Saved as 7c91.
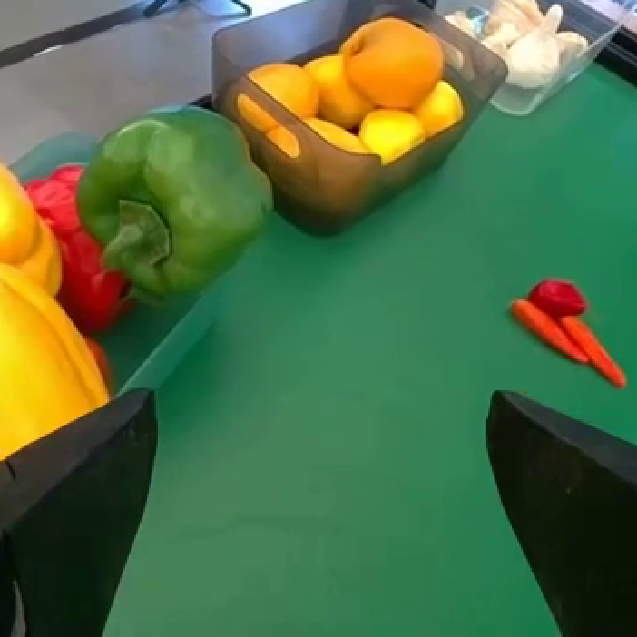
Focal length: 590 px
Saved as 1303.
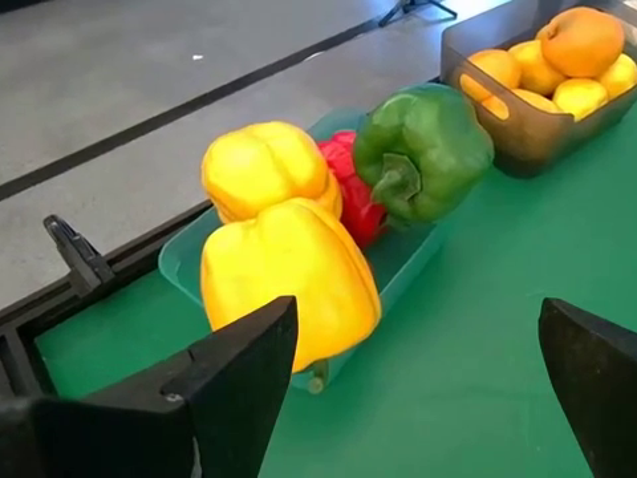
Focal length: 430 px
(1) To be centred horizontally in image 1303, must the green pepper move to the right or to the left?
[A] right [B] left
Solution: B
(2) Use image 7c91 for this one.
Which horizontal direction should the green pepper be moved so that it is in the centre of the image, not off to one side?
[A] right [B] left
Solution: A
